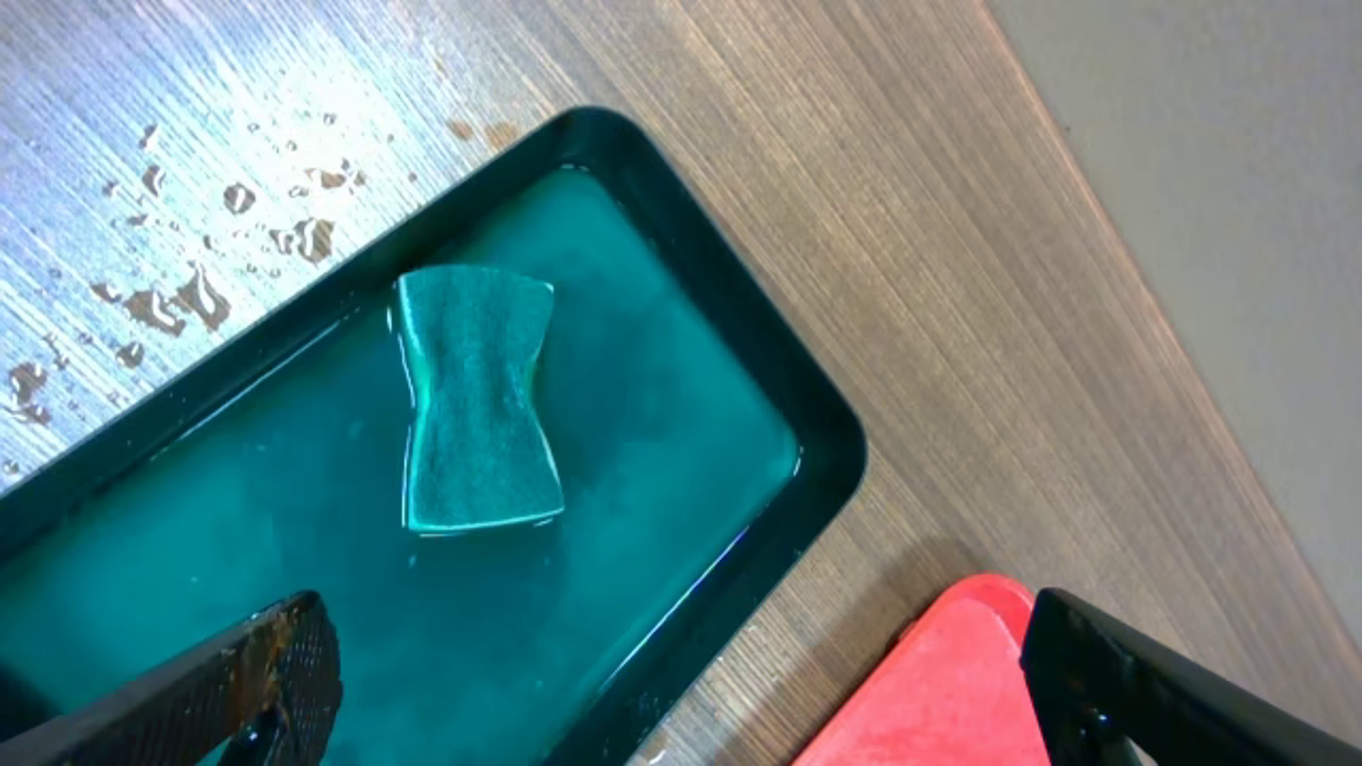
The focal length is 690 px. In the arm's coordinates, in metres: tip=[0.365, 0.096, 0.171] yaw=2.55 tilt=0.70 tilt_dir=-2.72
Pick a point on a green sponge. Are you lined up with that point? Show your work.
Green sponge: pixel (475, 309)
Spot straight below the gripper: (497, 533)
Error right in the picture ≈ -0.011 m
Error up in the picture ≈ 0.076 m
Picture right, in the arm's axes = (cos(yaw), sin(yaw)) = (cos(2.55), sin(2.55)) = (-0.830, 0.558)
Picture up, in the arm's axes = (-sin(yaw), cos(yaw)) = (-0.558, -0.830)
Move = error right × picture right + error up × picture up = -0.011 × (-0.830, 0.558) + 0.076 × (-0.558, -0.830) = (-0.033, -0.069) m
New position = tip + move = (0.365, 0.096) + (-0.033, -0.069) = (0.332, 0.027) m
Length of the move = √((-0.033)² + (-0.069)²) = 0.076 m
Lined up (within 0.02 m)? 0.076 ≥ 0.02, so no
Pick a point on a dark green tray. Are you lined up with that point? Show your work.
Dark green tray: pixel (588, 139)
Spot straight below the gripper: (497, 533)
Error right in the picture ≈ 0.029 m
Error up in the picture ≈ 0.150 m
Picture right, in the arm's axes = (cos(yaw), sin(yaw)) = (cos(2.55), sin(2.55)) = (-0.830, 0.558)
Picture up, in the arm's axes = (-sin(yaw), cos(yaw)) = (-0.558, -0.830)
Move = error right × picture right + error up × picture up = 0.029 × (-0.830, 0.558) + 0.150 × (-0.558, -0.830) = (-0.108, -0.108) m
New position = tip + move = (0.365, 0.096) + (-0.108, -0.108) = (0.257, -0.012) m
Length of the move = √((-0.108)² + (-0.108)²) = 0.153 m
Lined up (within 0.02 m)? 0.153 ≥ 0.02, so no
